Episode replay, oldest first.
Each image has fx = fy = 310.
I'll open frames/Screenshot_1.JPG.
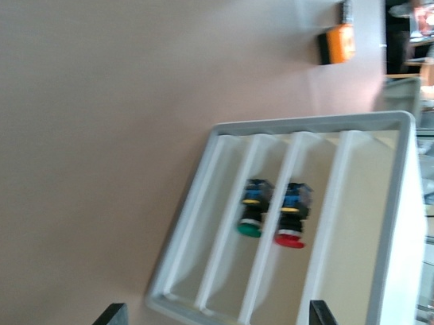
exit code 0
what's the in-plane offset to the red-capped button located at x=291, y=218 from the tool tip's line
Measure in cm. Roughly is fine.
Right 7 centimetres, up 1 centimetre
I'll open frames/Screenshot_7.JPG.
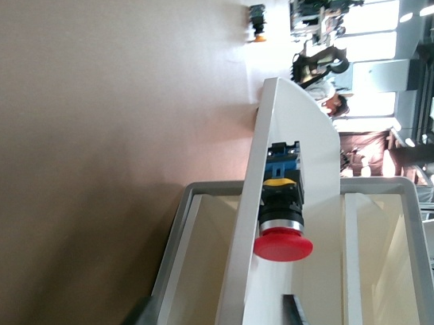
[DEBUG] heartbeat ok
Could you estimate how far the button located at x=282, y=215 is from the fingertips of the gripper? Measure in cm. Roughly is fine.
~8 centimetres
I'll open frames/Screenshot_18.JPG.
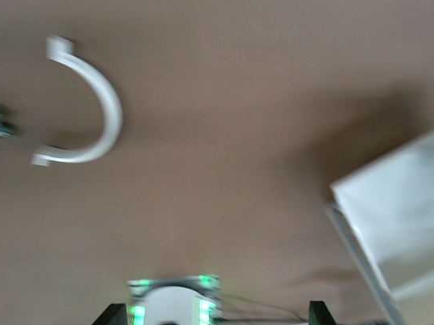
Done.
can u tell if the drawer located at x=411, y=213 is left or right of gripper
Right
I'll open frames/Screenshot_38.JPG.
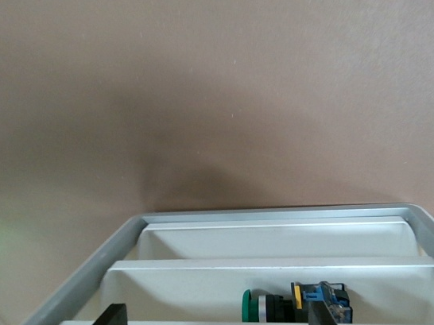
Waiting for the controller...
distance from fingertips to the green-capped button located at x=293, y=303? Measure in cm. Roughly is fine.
~7 centimetres
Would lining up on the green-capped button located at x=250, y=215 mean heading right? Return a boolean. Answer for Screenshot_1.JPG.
True
